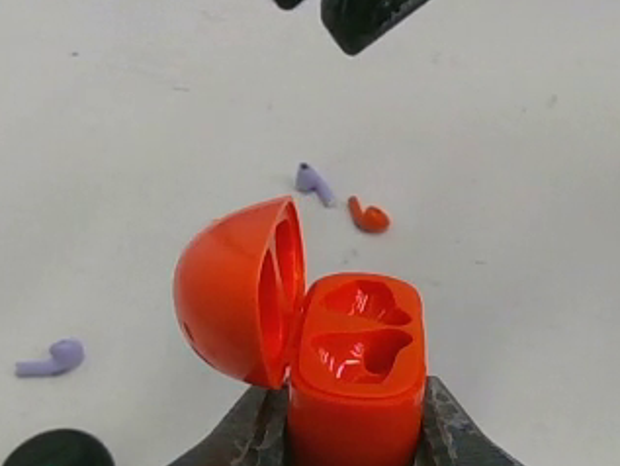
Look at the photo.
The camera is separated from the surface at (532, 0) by 64.6 cm.
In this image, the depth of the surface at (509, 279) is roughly 41.3 cm.
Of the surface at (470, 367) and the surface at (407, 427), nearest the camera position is the surface at (407, 427).
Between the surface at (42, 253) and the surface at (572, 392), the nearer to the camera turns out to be the surface at (572, 392).
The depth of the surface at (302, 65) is 58.0 cm.
